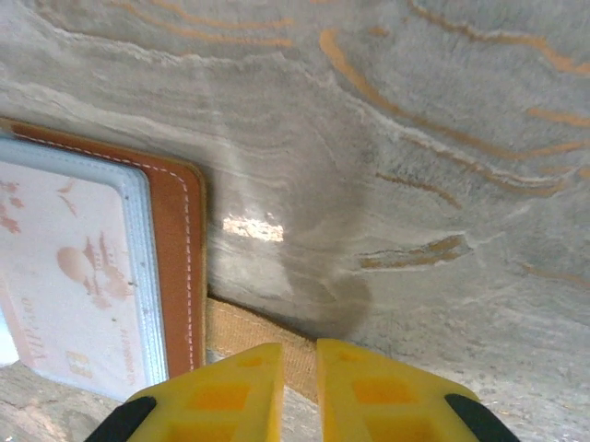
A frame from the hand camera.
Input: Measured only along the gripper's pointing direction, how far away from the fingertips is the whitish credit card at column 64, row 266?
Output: 0.7 in
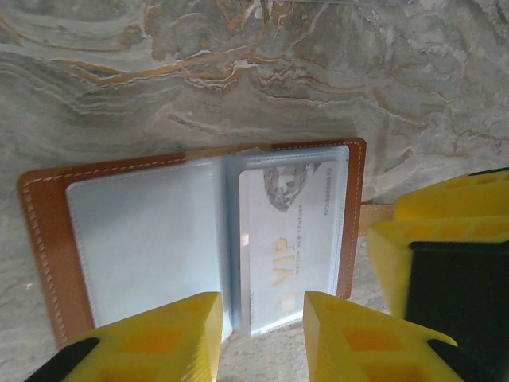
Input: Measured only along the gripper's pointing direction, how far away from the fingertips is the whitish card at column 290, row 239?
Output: 2.6 in
